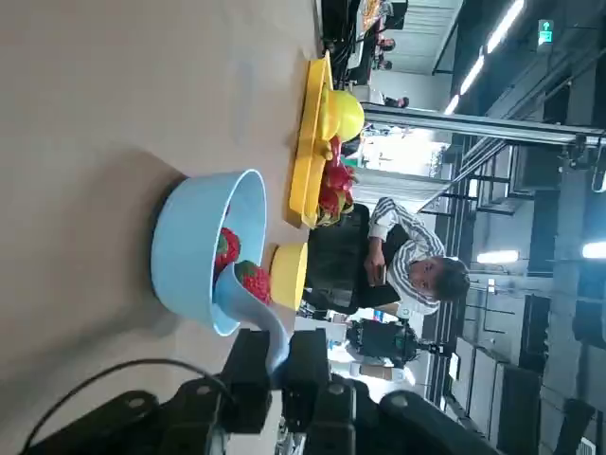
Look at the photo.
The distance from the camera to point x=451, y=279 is 1.38 meters.
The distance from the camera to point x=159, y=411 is 0.10 meters.
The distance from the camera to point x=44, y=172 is 0.15 meters.
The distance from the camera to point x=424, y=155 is 6.83 meters.
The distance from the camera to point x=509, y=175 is 6.13 meters.
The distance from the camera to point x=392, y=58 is 6.54 meters.
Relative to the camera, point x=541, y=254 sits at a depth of 5.32 meters.
